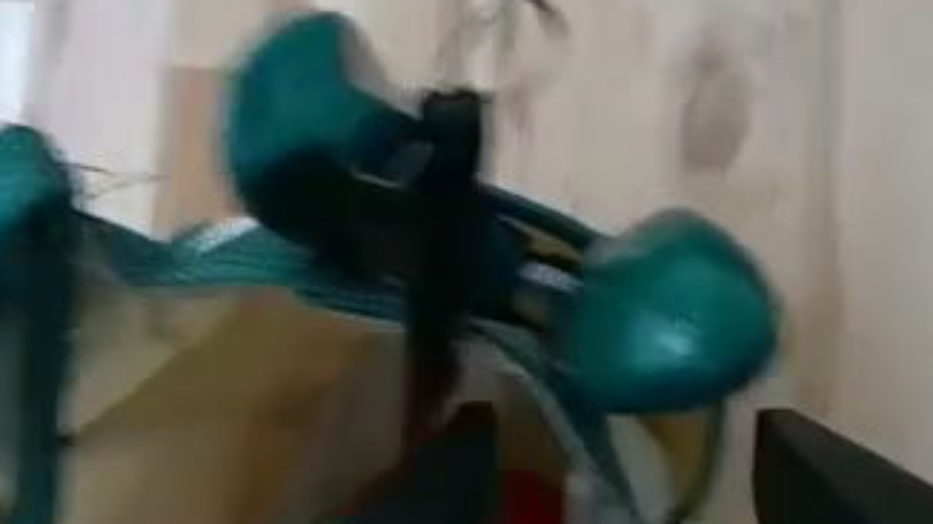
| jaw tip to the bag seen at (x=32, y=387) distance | 0.066 meters |
